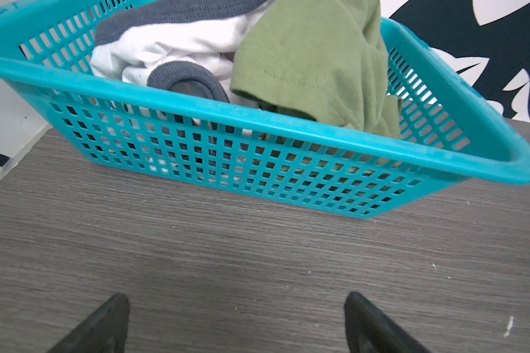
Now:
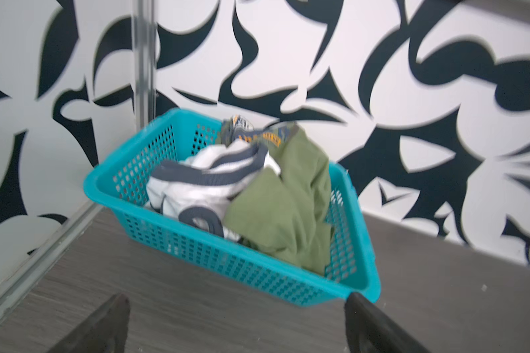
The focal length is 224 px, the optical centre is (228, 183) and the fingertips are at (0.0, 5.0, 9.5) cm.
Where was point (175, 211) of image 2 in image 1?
[140, 81]
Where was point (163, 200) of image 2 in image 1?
[121, 75]
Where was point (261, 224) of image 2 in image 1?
[306, 75]
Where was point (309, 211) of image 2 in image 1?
[379, 56]
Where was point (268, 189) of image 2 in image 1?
[311, 7]
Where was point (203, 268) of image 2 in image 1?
[211, 188]
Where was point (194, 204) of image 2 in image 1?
[171, 60]
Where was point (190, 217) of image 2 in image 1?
[168, 82]
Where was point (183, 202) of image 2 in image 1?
[151, 58]
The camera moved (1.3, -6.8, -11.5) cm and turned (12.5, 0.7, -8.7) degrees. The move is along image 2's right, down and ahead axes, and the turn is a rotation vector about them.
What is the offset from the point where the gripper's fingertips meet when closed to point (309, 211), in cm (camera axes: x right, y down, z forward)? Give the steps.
Match in image 1: (379, 56)
Lens distortion: small, but non-square pixels can throw off triangulation
Depth by eye ≈ 30.3 cm
Right of the camera ≈ 11.0 cm
Down from the camera ≈ 3.6 cm
From the fingertips = (right, down, depth) - fingertips = (11.0, 3.6, 30.3) - (0.0, 5.0, 9.5) = (11.0, -1.4, 20.8) cm
Would the fingertips close on that exact spot? no
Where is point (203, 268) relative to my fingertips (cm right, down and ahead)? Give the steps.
Match in image 1: (211, 188)
Lens distortion: small, but non-square pixels can throw off triangulation
Depth by eye ≈ 32.5 cm
Right of the camera ≈ -3.6 cm
Down from the camera ≈ 11.7 cm
From the fingertips = (right, down, depth) - fingertips = (-3.6, 11.7, 32.5) - (0.0, 5.0, 9.5) = (-3.6, 6.7, 23.0) cm
Would the fingertips close on that exact spot? no
